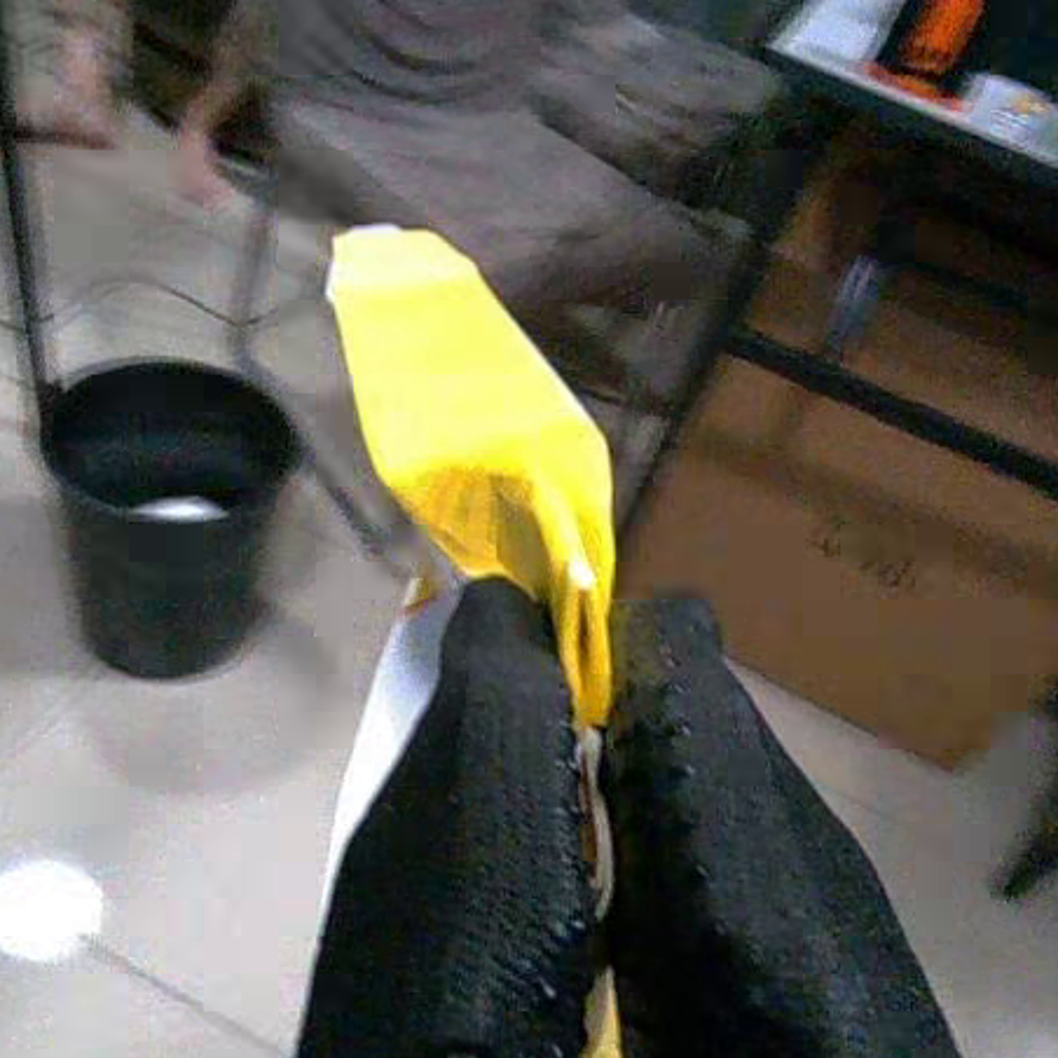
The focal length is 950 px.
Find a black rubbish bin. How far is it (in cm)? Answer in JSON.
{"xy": [153, 443], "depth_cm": 99.7}
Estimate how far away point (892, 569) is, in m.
1.007
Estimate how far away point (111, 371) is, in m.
0.917
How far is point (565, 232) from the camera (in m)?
1.009
